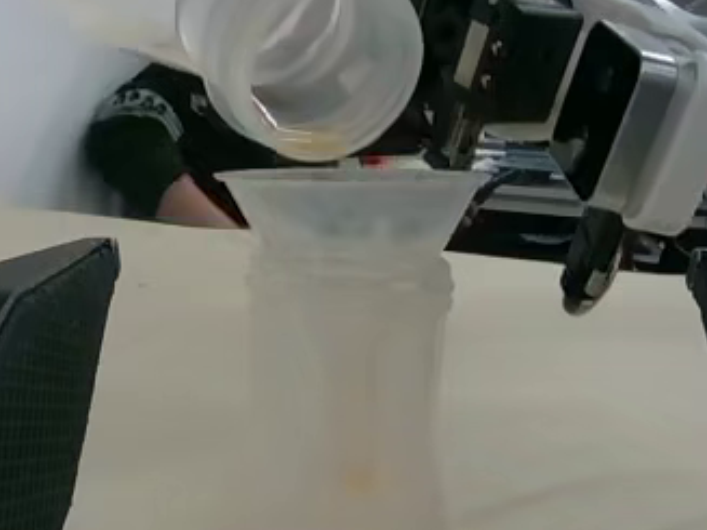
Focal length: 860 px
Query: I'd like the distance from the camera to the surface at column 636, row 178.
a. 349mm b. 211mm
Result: b
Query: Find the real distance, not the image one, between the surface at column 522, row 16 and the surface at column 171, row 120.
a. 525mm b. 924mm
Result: b
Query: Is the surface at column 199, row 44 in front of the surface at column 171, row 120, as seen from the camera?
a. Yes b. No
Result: a
